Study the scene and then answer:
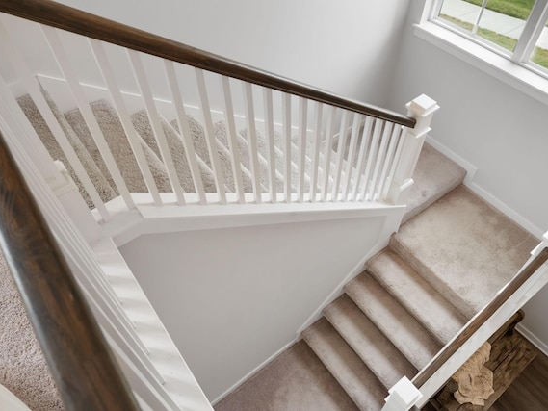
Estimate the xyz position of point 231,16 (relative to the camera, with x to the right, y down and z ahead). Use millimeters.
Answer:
(-253, -1133, 2505)

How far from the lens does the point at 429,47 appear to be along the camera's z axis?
3.43 metres

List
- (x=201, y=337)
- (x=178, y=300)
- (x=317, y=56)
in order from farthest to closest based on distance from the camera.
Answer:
(x=317, y=56) > (x=201, y=337) > (x=178, y=300)

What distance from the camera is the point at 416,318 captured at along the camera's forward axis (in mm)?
3102

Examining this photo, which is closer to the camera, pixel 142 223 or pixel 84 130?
pixel 142 223

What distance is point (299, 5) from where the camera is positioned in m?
2.76

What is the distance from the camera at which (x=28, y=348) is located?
36.0 inches

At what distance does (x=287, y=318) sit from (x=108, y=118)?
187 cm

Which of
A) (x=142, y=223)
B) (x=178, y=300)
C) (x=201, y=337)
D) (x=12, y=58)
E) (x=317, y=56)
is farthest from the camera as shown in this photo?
(x=317, y=56)

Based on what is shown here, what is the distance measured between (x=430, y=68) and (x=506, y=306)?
2.18 m

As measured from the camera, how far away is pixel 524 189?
129 inches

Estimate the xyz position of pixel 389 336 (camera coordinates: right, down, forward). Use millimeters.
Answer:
(880, 997, 3138)

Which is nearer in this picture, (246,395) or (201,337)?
(201,337)

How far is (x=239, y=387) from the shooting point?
3.38m

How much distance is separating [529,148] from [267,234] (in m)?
2.25

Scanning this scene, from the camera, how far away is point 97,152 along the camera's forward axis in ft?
7.24

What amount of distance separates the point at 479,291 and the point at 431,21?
7.24ft

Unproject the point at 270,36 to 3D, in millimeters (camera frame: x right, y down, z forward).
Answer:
(-25, -1126, 2764)

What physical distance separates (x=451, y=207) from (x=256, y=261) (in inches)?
82.5

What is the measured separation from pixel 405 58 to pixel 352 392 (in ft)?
9.40

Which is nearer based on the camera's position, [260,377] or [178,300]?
[178,300]

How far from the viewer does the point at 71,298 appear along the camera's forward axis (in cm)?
46

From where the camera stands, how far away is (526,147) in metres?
3.10
